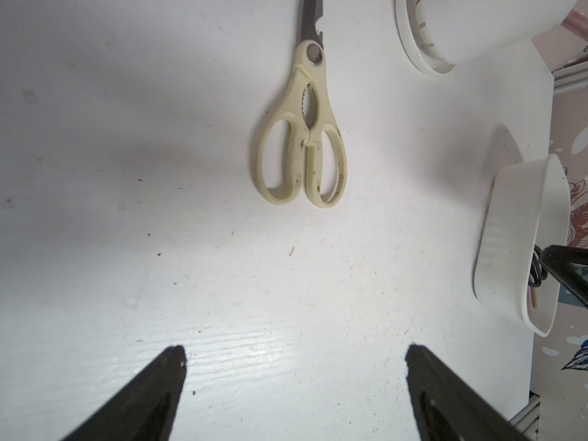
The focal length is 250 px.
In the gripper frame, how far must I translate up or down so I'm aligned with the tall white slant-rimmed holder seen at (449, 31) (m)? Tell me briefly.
About 0.130 m up.
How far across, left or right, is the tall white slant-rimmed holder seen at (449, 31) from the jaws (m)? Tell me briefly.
0.149 m to the right, roughly.
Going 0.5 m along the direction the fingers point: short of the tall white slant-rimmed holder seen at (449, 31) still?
No.
